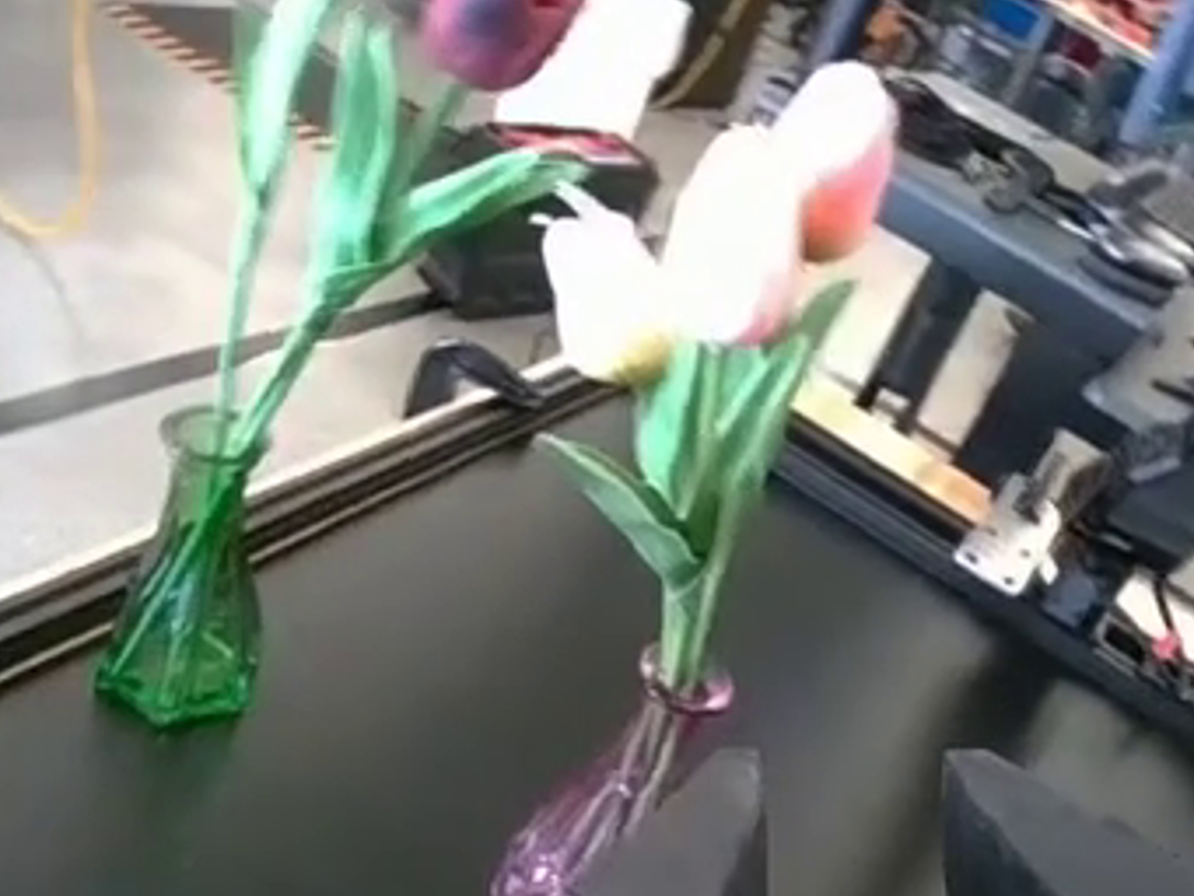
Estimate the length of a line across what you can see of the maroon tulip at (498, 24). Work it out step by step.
Actual span ≈ 4.2 cm
Opposite edges: (421, 24), (572, 24)
Span in pixels = 572 - 421 = 151 px
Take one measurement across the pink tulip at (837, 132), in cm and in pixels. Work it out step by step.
Actual span ≈ 4.3 cm
Opposite edges: (822, 66), (864, 244)
Span in pixels = √((864 - 822)² + (244 - 66)²) = 183 px
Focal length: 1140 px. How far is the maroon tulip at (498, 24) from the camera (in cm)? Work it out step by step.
Distance = focal length · actual span / span in pixels = 1140 · 4.2 / 151 = 31.7 cm
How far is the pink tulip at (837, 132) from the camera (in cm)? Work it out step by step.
Distance = focal length · actual span / span in pixels = 1140 · 4.3 / 183 = 26.8 cm
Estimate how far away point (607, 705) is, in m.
0.58
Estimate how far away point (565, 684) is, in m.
0.58
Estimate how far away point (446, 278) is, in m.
2.49
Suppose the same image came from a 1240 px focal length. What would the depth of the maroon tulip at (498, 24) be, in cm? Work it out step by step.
Distance = focal length · actual span / span in pixels = 1240 · 4.2 / 151 = 34.5 cm
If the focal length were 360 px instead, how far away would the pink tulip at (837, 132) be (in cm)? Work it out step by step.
Distance = focal length · actual span / span in pixels = 360 · 4.3 / 183 = 8.5 cm
